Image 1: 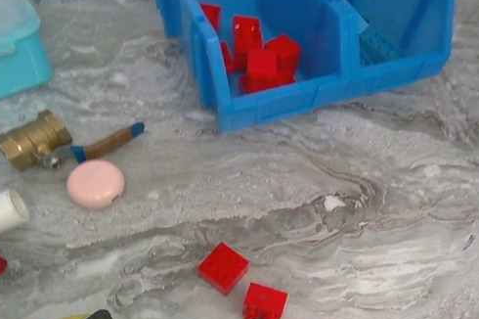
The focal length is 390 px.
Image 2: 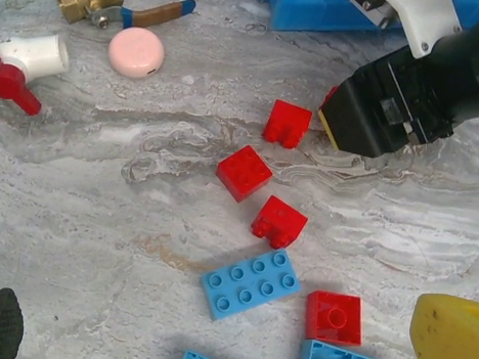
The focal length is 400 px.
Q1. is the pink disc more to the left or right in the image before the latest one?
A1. Left.

